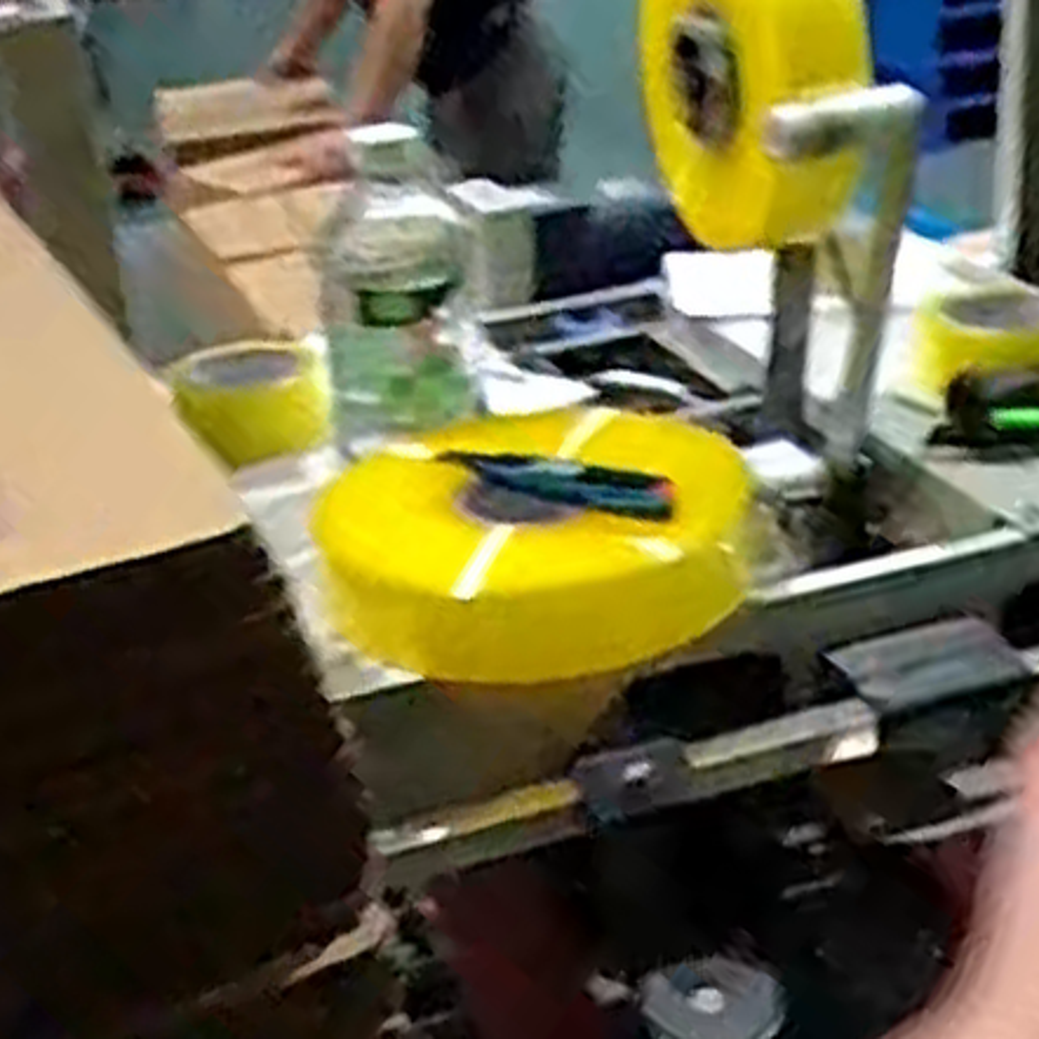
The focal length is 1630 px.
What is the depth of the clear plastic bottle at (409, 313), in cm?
98.0
